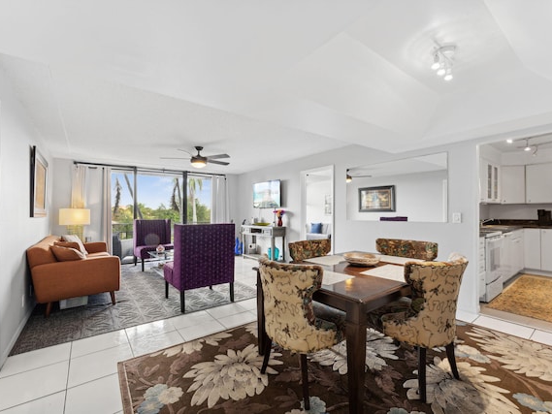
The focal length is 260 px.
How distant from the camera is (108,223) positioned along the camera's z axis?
590 cm

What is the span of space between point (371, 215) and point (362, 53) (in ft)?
8.83

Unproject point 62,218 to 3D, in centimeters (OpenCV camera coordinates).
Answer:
(-411, 23, 486)

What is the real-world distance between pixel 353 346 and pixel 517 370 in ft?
5.15

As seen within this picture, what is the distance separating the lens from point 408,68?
219cm

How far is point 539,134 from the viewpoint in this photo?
2827mm

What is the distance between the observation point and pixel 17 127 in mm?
2547

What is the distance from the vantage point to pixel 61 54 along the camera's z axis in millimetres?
1460

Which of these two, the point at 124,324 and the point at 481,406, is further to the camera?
the point at 124,324

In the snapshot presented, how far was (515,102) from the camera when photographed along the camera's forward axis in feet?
7.99

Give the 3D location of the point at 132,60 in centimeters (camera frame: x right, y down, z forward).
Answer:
(-87, -88, 154)

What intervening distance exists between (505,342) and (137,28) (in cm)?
375

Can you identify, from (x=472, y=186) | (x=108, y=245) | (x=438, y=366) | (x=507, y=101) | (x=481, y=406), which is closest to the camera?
(x=481, y=406)

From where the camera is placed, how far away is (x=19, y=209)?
2571mm

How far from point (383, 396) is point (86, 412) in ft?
6.15

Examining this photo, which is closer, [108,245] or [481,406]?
[481,406]

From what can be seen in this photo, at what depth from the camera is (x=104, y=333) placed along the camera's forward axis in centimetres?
257

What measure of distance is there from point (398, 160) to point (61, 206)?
6674 millimetres

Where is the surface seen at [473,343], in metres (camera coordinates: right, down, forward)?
(1.82, 1.26, 2.46)

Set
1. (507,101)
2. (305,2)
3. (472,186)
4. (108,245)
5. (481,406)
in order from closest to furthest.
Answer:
(305,2) → (481,406) → (507,101) → (472,186) → (108,245)

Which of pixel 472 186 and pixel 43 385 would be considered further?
pixel 472 186

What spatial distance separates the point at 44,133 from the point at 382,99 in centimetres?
459

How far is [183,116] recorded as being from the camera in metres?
3.21
